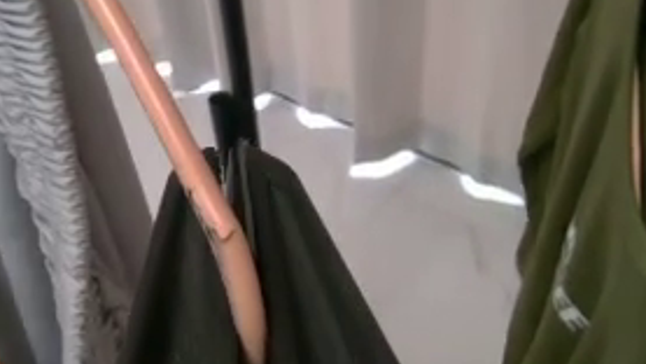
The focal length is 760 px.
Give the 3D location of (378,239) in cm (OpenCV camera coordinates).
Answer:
(10.2, 11.6, 159.5)

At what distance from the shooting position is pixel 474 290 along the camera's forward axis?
4.901 ft

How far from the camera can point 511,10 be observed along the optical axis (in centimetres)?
137.4

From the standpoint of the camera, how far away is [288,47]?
176.4 cm

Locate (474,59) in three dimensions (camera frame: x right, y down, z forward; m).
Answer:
(0.268, -0.227, 1.494)

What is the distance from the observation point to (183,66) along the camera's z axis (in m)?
1.916

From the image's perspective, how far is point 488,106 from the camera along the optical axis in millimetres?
1547

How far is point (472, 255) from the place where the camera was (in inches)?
60.99

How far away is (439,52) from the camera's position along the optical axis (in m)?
1.543

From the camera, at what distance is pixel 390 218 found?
1.629 m

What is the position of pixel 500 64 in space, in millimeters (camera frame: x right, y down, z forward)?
(307, -213, 1465)

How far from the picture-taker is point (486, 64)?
4.873 feet
